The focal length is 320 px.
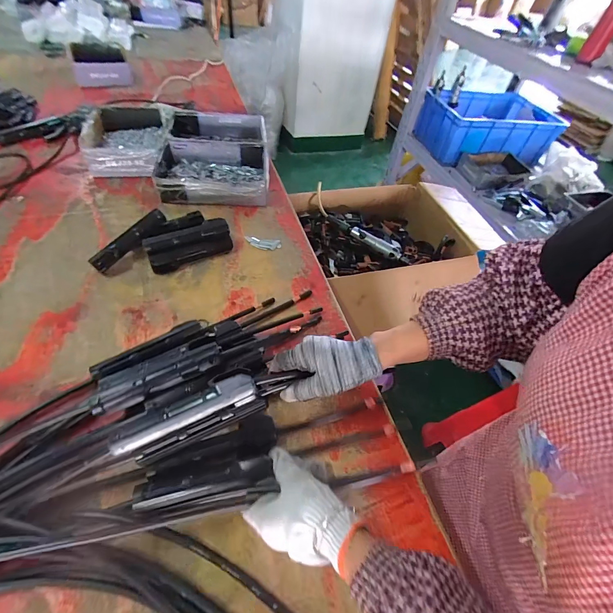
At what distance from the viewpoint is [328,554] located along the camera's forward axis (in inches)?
11.59

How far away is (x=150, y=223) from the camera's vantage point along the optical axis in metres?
0.61

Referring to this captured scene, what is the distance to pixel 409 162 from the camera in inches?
71.95

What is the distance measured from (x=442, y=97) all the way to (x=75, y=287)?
1.76 m

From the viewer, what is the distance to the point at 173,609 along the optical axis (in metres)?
0.31

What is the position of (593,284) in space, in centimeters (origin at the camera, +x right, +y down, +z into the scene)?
(21.9, -1.7, 24.3)

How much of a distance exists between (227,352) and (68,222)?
517 mm

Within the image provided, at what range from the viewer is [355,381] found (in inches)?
13.72

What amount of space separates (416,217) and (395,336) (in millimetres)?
902

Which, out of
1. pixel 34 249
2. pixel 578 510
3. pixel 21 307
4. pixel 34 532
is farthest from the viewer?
pixel 34 249

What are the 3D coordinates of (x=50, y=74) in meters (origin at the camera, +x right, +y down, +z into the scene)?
(-0.908, -0.826, 1.135)

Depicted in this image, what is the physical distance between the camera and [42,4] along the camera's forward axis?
171.4 cm

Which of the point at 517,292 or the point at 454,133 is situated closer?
the point at 517,292

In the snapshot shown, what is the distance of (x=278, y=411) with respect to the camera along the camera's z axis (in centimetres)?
45.2

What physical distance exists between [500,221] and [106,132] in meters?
1.36

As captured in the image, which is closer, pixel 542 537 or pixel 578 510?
pixel 578 510

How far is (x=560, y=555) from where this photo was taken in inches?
7.41

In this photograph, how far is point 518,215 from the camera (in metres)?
1.24

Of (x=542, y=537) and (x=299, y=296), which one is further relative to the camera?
(x=299, y=296)

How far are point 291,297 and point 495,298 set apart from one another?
13.26 inches

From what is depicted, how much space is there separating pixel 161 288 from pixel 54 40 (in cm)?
170.0

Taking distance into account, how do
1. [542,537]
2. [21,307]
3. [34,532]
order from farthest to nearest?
[21,307], [34,532], [542,537]

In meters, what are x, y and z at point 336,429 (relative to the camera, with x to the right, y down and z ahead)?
(0.041, 0.170, 0.440)
